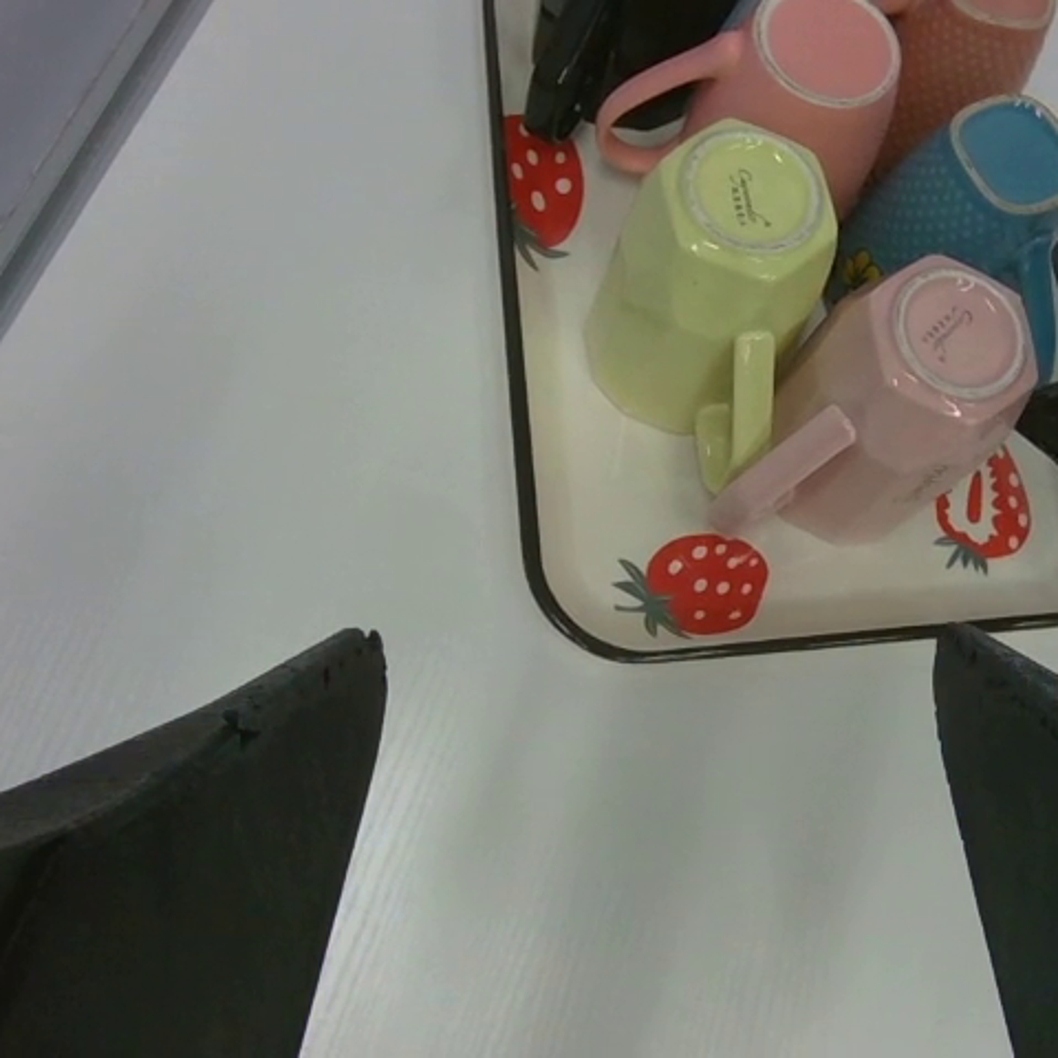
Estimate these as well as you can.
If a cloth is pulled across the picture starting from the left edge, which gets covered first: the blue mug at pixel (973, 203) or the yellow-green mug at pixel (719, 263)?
the yellow-green mug
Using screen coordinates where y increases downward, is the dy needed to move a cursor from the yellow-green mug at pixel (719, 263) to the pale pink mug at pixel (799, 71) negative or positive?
negative
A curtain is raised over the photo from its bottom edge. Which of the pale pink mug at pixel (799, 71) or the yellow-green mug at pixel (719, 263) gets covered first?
the yellow-green mug
